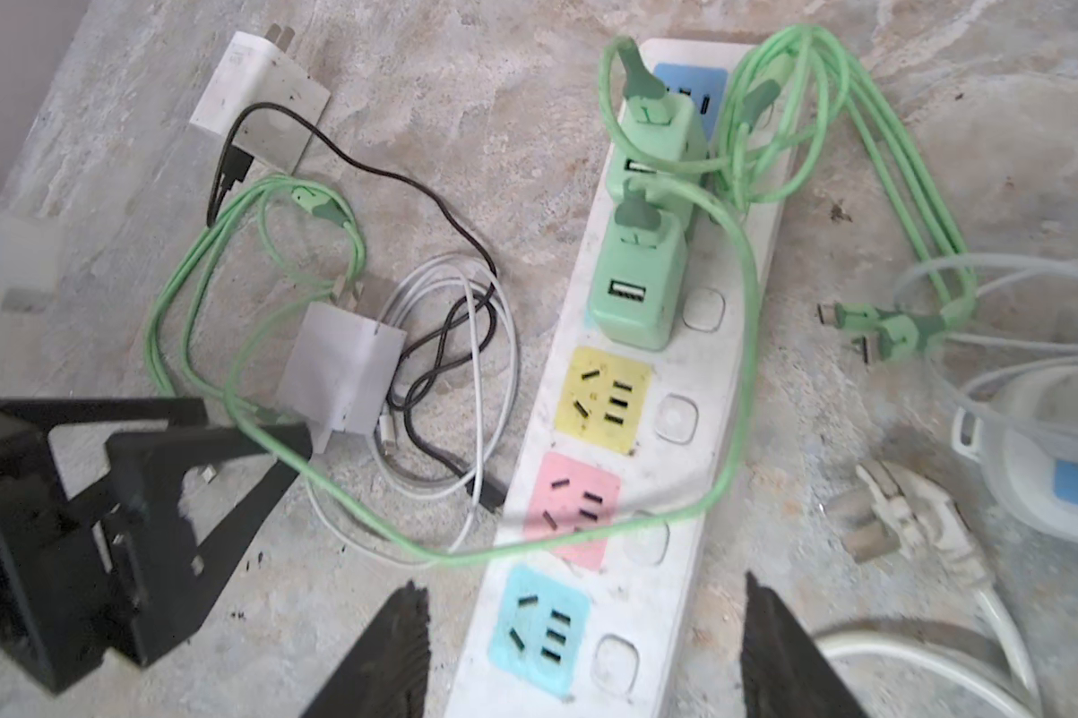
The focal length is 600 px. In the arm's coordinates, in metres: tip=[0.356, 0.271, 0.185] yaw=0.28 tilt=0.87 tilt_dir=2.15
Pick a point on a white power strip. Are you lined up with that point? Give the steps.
White power strip: at (556, 702)
Going straight down, the gripper lands at: (703, 560)
Gap right in the image ≈ -0.055 m
Gap up in the image ≈ -0.044 m
Image right, in the arm's axes = (cos(yaw), sin(yaw)) = (cos(0.28), sin(0.28)) = (0.961, 0.276)
Image up, in the arm's axes = (-sin(yaw), cos(yaw)) = (-0.276, 0.961)
Move = gap right × image right + gap up × image up = -0.055 × (0.961, 0.276) + (-0.044) × (-0.276, 0.961) = (-0.041, -0.057) m
Target = tip + move = (0.356, 0.271) + (-0.041, -0.057) = (0.315, 0.214) m
Length of the move = √((-0.041)² + (-0.057)²) = 0.070 m
Lined up (within 0.02 m)? 0.070 ≥ 0.02, so no
